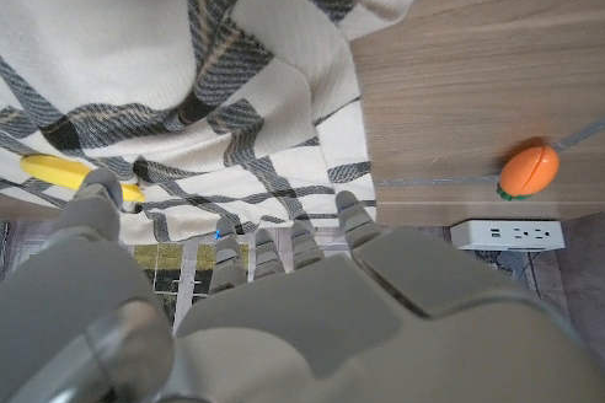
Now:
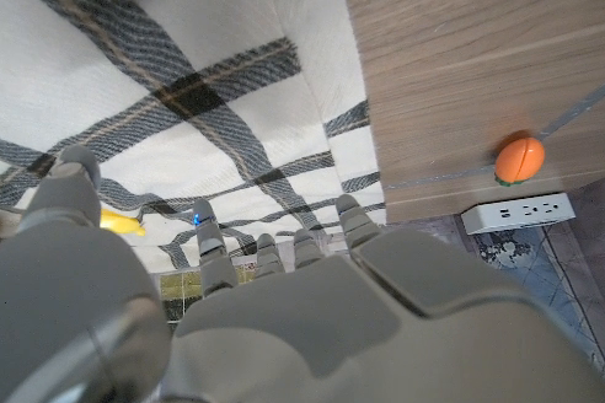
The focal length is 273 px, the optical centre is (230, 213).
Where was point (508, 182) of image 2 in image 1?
[510, 195]
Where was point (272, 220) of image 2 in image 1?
[256, 202]
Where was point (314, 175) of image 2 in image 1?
[298, 154]
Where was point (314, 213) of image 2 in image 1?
[299, 200]
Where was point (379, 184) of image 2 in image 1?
[369, 178]
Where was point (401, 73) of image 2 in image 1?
[423, 26]
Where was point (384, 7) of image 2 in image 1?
out of view
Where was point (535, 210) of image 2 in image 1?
[526, 234]
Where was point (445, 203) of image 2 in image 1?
[437, 212]
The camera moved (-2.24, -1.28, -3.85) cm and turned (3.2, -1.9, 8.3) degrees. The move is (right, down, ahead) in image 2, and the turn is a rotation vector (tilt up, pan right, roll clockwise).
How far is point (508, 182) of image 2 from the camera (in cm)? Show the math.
In image 1: (510, 195)
Lens distortion: small
With the camera's turn undone = (510, 195) rotated by (-3.2, 1.9, -8.3) degrees = (523, 168)
Disparity in x = 523 - 508 = 15 px
Pixels from centre = 523 - 230 = 293 px
Depth = (focal length * move right - pixels from centre * move ahead) / disparity = (273 * (-2.24) - 293 * (-3.85)) / 15 = (-611.52 - (-1128.05)) / 15 = 516.53 / 15 = 34.4 cm
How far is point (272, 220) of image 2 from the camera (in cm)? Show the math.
In image 1: (256, 202)
Lens distortion: small
With the camera's turn undone = (256, 202) rotated by (-3.2, 1.9, -8.3) degrees = (264, 213)
Disparity in x = 264 - 272 = -8 px, too small to triangulate
Depth by eye: about 52.3 cm
